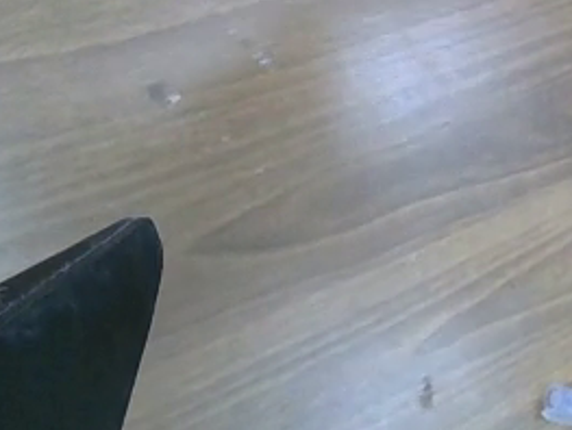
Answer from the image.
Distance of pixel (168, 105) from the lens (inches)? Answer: 12.4 inches.
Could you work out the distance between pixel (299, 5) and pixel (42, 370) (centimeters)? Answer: 24.6 centimeters.
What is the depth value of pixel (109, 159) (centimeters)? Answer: 30.7 centimeters.
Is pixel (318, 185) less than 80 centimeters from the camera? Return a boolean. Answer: True
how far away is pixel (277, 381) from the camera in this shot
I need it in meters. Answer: 0.319 meters.
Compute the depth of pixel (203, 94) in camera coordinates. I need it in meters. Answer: 0.320 meters.
